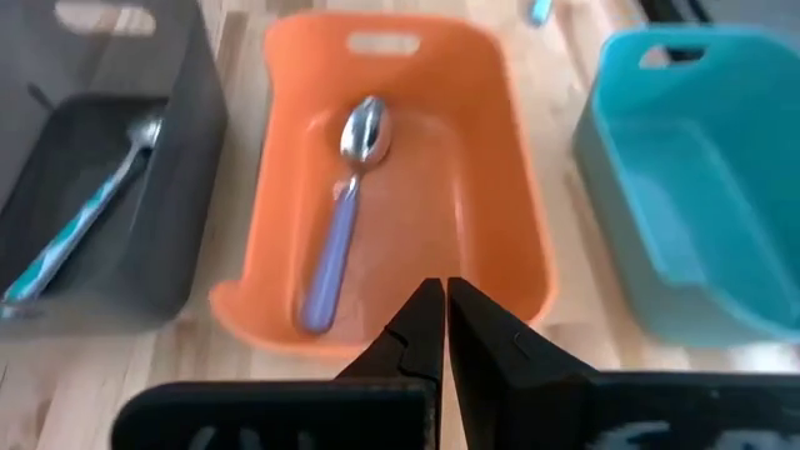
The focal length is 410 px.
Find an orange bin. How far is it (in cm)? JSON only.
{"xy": [448, 220], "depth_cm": 27.3}
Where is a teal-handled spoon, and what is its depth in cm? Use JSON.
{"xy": [26, 288], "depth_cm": 22.0}
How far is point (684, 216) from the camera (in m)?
0.291
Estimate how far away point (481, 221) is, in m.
0.260
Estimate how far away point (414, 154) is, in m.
0.296
